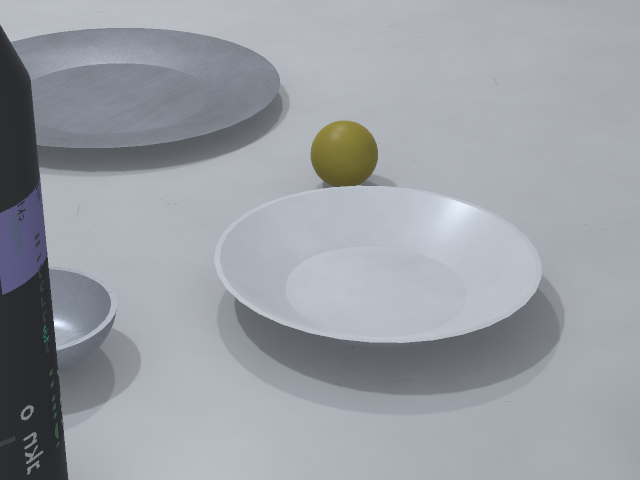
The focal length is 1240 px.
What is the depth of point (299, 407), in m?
0.579
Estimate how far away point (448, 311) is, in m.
0.651
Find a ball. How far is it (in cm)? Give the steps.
Pixel: (344, 154)
Opposite edges: (311, 153), (377, 153)
Apparent size = 377 - 311 = 66 px
True size: about 4.1 cm
Distance from the camera = focal length * true size / apparent size = 1240 * 4.1 / 66 = 77.0 cm
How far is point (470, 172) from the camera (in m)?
0.816
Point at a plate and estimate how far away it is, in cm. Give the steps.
Pixel: (377, 264)
Opposite edges: (215, 266), (541, 266)
Apparent size = 541 - 215 = 326 px
True size: about 17.1 cm
Distance from the camera = focal length * true size / apparent size = 1240 * 17.1 / 326 = 65.0 cm
